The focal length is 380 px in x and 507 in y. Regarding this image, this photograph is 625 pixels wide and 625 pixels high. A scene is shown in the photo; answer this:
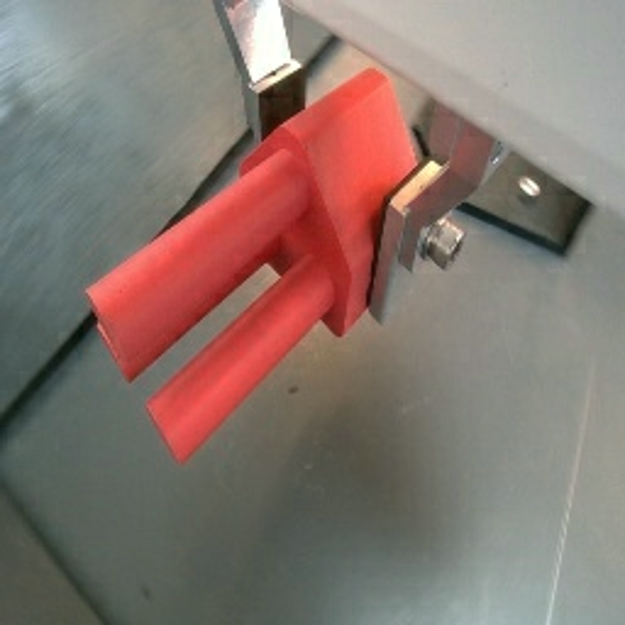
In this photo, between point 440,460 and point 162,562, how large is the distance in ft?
0.429

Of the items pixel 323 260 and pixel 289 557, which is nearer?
pixel 323 260

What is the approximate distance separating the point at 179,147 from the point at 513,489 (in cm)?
24.7

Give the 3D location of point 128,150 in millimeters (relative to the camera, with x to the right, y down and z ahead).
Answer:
(-112, -78, 240)

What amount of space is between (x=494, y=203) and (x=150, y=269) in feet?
0.726

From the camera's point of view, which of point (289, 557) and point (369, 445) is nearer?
point (289, 557)

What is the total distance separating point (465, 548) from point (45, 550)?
0.181 meters

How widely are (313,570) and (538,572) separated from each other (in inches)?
3.65

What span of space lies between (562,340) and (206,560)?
7.81 inches

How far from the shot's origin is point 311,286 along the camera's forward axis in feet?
0.415

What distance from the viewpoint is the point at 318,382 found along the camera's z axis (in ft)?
0.663

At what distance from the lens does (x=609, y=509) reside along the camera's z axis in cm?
16.5

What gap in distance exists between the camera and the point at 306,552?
0.541 feet

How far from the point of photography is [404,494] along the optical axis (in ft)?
0.569

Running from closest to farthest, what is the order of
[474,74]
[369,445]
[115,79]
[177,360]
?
[474,74] < [369,445] < [177,360] < [115,79]

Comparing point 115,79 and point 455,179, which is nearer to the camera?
point 455,179

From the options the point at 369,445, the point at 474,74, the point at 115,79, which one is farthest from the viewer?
the point at 115,79

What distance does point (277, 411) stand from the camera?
0.643 feet

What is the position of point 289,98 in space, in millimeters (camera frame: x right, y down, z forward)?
(-6, -63, 149)

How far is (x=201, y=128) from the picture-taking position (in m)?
0.269

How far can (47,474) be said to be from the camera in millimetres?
188

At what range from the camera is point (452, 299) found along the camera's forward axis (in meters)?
0.220

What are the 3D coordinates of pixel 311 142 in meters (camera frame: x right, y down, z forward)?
(0.002, -0.039, 0.115)
